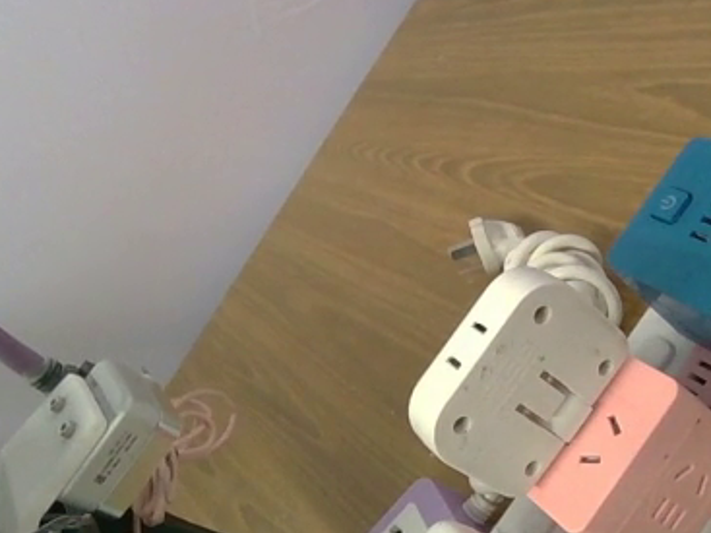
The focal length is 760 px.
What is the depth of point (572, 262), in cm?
36.6
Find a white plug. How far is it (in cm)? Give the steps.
Location: (516, 378)
Endpoints: (454, 466), (578, 295)
Span in the image = √((578 - 454)² + (466 - 295)²) = 211 px
Physical span ≈ 6.3 cm
Distance = focal length · physical span / span in the image = 760 · 6.3 / 211 = 22.7 cm
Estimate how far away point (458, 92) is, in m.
0.59
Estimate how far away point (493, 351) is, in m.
0.22
